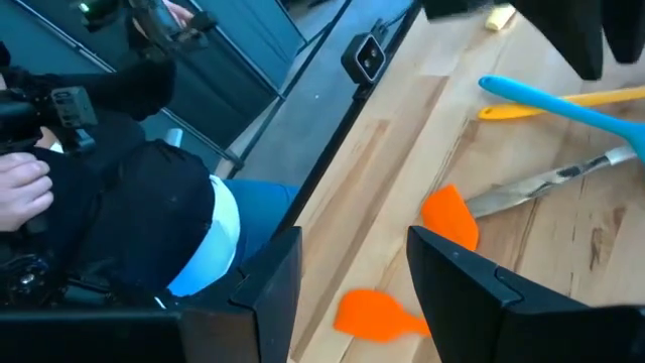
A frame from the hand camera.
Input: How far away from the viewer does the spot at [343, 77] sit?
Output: 201.1 centimeters
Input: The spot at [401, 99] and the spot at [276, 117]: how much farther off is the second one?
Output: 181.9 centimeters
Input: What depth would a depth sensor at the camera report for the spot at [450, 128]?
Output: 33.4 centimeters
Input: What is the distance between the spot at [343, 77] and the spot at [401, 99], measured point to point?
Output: 170.6 centimeters
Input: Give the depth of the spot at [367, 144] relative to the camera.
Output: 38.4 centimeters
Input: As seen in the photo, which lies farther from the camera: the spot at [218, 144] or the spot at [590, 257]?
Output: the spot at [218, 144]
